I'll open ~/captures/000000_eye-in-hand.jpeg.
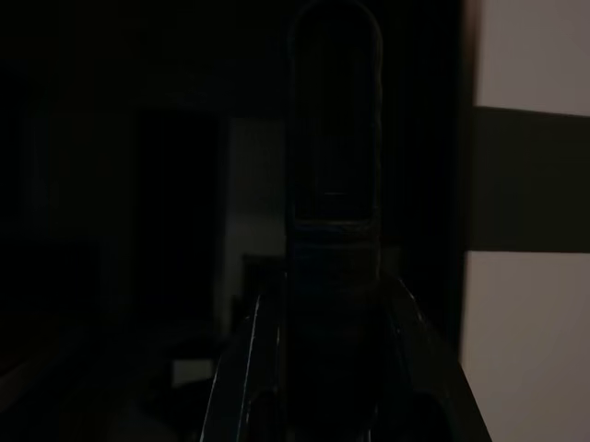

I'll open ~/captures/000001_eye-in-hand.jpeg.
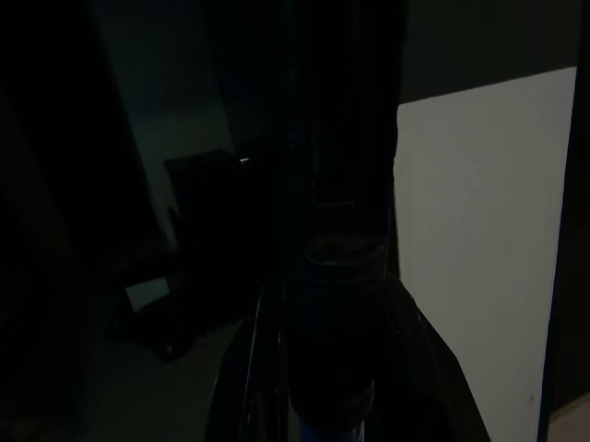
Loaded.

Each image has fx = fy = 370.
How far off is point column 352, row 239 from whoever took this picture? 71 millimeters
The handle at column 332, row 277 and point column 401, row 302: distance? 20 millimeters
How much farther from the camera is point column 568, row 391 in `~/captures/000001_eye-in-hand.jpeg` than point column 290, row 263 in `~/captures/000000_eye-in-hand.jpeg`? 682 millimeters
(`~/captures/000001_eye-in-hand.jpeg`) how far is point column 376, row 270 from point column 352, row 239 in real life 8 millimeters
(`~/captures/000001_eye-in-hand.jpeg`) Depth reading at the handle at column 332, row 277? 72 millimeters
